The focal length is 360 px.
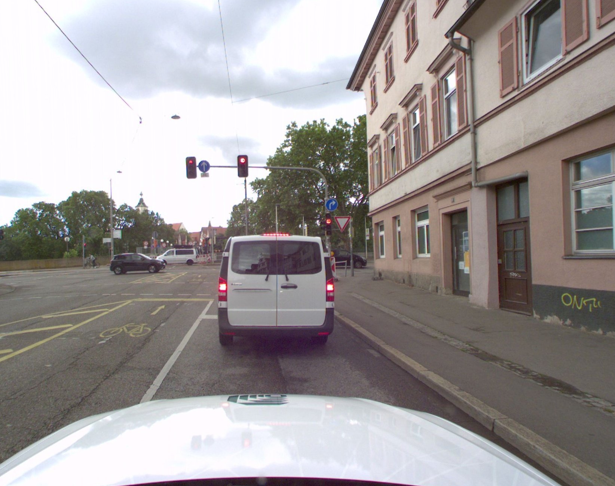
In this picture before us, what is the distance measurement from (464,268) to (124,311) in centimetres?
977

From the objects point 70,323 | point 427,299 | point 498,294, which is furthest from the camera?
point 427,299

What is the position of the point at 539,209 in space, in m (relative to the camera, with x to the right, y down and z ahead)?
(4.58, -0.65, 8.25)

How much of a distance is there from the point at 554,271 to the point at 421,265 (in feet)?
20.0

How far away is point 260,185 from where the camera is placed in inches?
1805

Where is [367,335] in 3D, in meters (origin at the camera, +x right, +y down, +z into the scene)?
(1.02, 1.65, 6.73)

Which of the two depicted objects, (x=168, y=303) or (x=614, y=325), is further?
(x=168, y=303)

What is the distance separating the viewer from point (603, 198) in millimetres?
7112

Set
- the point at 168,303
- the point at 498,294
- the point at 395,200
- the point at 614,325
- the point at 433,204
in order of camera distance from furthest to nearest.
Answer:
the point at 395,200 > the point at 433,204 > the point at 168,303 > the point at 498,294 > the point at 614,325

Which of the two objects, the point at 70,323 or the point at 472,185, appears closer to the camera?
the point at 70,323

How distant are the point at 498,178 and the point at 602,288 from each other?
322cm

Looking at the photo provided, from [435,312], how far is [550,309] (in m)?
2.21

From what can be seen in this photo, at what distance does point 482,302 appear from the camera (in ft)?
32.7

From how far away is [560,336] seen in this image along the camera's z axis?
6768 mm

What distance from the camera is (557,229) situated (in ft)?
25.7

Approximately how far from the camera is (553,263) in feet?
26.0

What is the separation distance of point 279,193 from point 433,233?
102ft

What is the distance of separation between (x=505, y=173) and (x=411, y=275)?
6.30m

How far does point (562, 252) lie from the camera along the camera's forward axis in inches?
305

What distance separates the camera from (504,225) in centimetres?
962

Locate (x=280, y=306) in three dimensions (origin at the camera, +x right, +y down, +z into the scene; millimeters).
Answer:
(-455, 966, 5544)

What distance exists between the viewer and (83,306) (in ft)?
31.8

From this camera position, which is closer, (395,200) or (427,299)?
(427,299)
